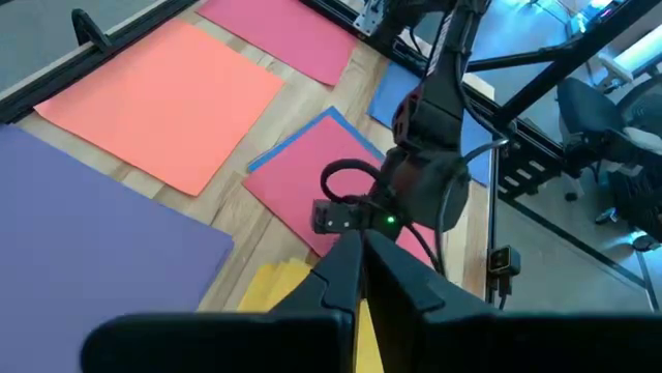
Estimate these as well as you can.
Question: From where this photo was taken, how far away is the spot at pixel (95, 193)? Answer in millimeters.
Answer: 408 mm.

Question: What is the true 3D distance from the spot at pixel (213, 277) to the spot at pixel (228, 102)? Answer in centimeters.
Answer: Roughly 29.8 cm in a straight line.

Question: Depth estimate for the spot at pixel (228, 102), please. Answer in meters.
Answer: Its depth is about 0.564 m.

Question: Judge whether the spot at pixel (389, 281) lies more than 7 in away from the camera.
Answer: no

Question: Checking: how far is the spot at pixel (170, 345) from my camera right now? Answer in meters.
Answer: It's 0.034 m away.

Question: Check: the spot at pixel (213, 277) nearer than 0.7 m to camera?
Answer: yes

